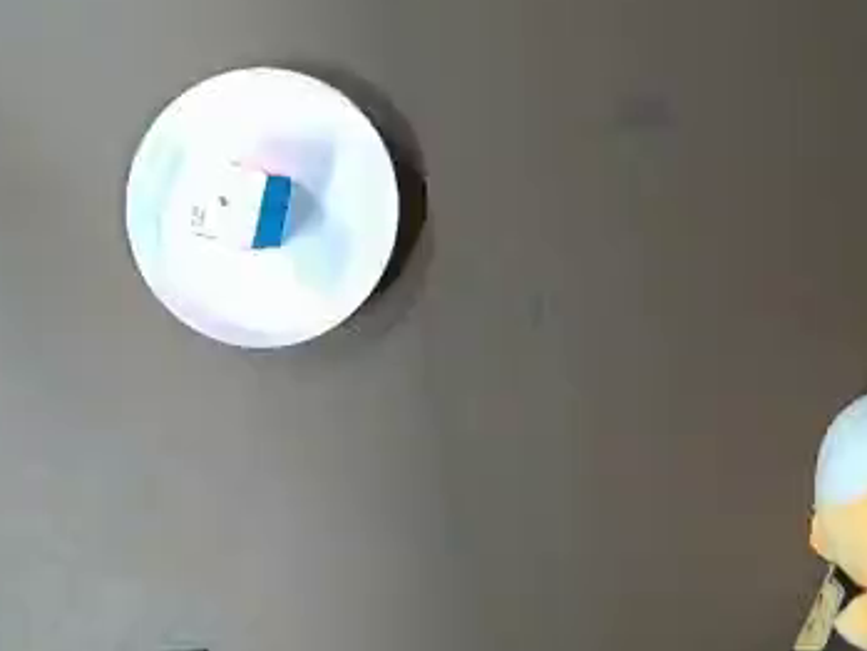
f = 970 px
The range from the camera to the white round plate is 636 mm.
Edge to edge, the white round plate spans 186 mm.
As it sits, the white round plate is 18 mm tall.
